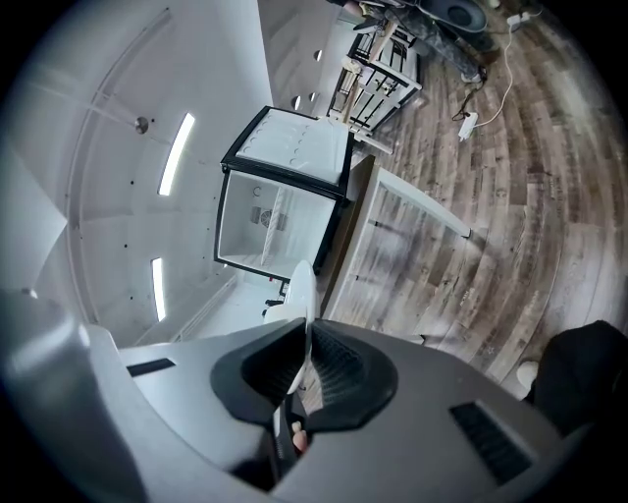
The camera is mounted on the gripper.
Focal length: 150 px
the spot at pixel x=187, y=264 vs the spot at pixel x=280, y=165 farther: the spot at pixel x=187, y=264
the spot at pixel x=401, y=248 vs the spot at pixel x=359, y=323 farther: the spot at pixel x=359, y=323
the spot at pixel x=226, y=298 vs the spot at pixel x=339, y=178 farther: the spot at pixel x=226, y=298
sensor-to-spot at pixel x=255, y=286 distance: 5.14 metres
